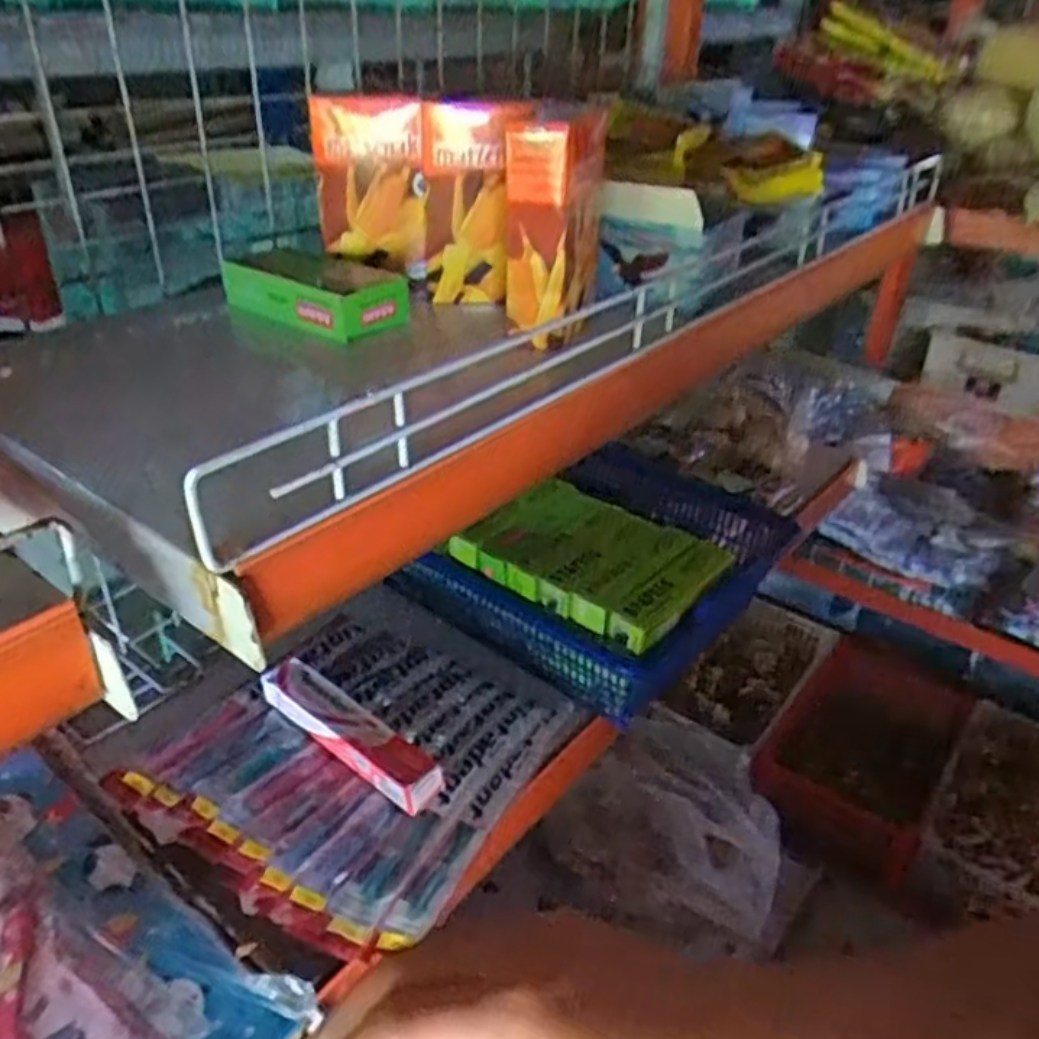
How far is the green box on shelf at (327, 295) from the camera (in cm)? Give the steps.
Endpoints: (221, 271), (409, 317)
Physical size ~ 12.9 cm
Size in pixels = sqrt((409 - 221)**2 + (317 - 271)**2) = 194 px
Focal length ~ 830 px
Depth = focal length * physical size / size in pixels = 830 * 12.9 / 194 = 55.2 cm
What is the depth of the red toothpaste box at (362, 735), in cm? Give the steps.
Endpoints: (273, 669), (435, 798)
Physical size ~ 14.9 cm
Size in pixels = sqrt((435 - 273)**2 + (798 - 669)**2) = 207 px
Depth = focal length * physical size / size in pixels = 830 * 14.9 / 207 = 59.7 cm
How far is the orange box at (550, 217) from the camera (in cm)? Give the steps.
Endpoints: (556, 105), (556, 321)
Physical size ~ 13.4 cm
Size in pixels = 321 - 105 = 216 px
Depth = focal length * physical size / size in pixels = 830 * 13.4 / 216 = 51.5 cm
